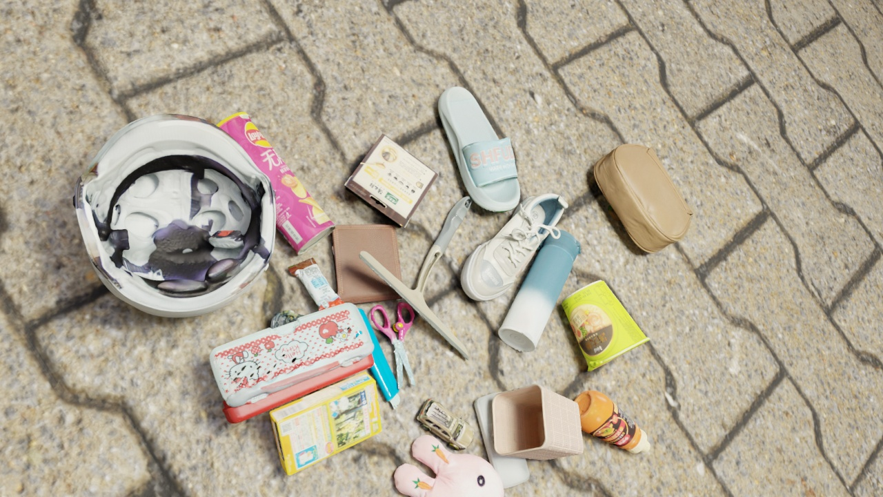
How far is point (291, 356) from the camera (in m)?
0.782
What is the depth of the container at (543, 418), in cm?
92.7
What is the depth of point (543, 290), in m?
1.008
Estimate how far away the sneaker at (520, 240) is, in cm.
102.7
